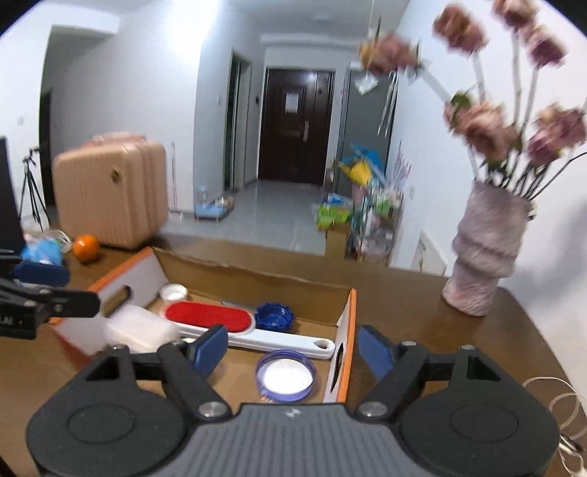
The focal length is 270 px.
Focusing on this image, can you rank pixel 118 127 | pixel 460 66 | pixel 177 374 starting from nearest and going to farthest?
pixel 177 374 → pixel 460 66 → pixel 118 127

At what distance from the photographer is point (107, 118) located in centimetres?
234.1

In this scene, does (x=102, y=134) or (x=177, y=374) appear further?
(x=102, y=134)

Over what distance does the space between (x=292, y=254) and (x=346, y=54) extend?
14.795 feet

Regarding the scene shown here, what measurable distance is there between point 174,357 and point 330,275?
45.9 cm

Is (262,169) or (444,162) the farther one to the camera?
(262,169)

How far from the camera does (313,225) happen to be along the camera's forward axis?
2.969 meters

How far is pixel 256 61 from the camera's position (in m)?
3.450

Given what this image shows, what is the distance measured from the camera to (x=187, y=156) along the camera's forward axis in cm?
251.4

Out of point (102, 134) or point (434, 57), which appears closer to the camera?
point (434, 57)

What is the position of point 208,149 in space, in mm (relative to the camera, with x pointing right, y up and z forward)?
(-1003, 1320, 2840)

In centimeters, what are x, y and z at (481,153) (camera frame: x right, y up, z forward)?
(21.6, 12.9, 24.4)

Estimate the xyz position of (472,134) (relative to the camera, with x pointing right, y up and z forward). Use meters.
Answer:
(0.196, 0.144, 0.230)

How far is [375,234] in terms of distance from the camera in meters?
2.016

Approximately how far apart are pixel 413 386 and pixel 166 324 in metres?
0.301

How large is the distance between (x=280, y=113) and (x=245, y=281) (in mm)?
4552

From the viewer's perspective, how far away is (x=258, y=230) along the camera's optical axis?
8.954 ft

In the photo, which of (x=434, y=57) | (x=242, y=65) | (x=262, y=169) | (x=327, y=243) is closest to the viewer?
(x=434, y=57)

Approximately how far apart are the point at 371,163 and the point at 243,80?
8.266 feet

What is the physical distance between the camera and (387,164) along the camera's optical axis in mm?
2538

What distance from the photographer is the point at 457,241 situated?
0.433 m

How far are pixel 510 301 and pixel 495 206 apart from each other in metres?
0.295

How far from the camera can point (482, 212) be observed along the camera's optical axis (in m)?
0.364
